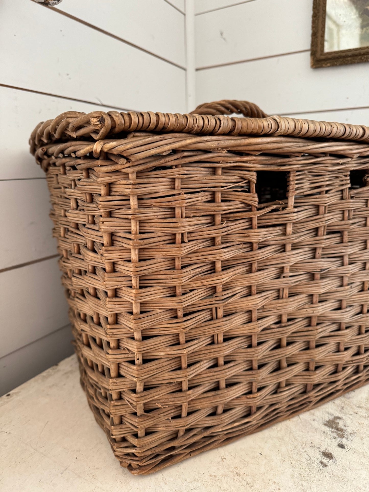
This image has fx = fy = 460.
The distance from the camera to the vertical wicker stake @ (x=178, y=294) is 0.51 metres.
